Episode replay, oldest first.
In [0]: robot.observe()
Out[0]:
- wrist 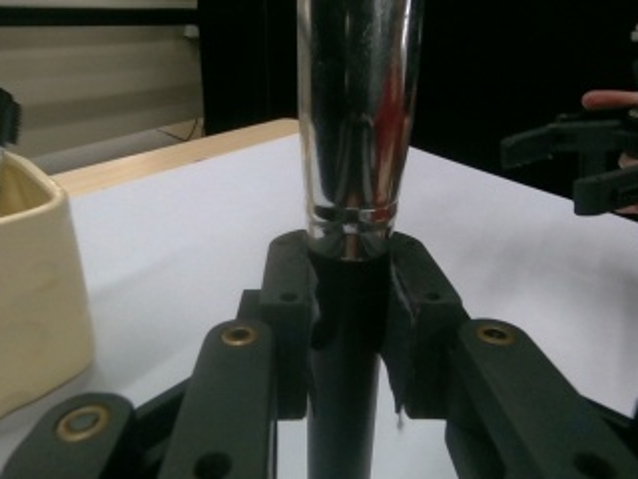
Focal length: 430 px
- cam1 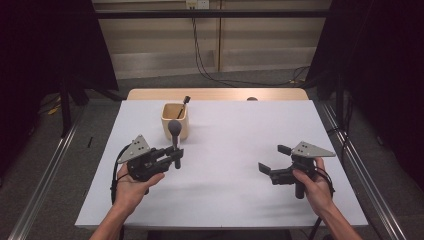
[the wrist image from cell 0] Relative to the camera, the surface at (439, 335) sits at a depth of 7.5 centimeters.
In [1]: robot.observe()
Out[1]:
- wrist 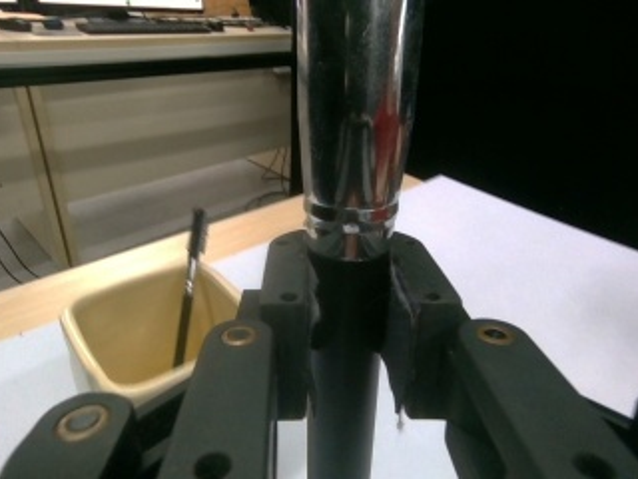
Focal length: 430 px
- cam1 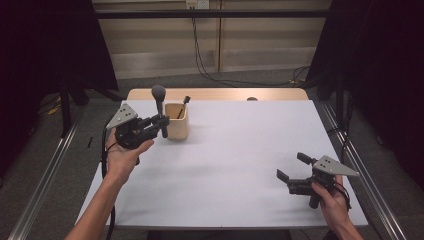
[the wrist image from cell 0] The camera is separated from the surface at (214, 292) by 31.4 centimeters.
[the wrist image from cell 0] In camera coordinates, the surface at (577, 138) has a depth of 32.8 centimeters.
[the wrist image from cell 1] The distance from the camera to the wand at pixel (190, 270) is 24.5 centimeters.
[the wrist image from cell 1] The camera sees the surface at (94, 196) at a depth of 142.3 centimeters.
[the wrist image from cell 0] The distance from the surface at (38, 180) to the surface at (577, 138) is 35.3 centimeters.
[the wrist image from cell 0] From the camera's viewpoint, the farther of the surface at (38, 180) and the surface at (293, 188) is the surface at (293, 188).
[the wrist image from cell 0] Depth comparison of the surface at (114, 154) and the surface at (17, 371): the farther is the surface at (114, 154).
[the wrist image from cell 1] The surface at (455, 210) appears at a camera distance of 59.9 centimeters.
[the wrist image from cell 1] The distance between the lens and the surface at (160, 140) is 151.7 centimeters.
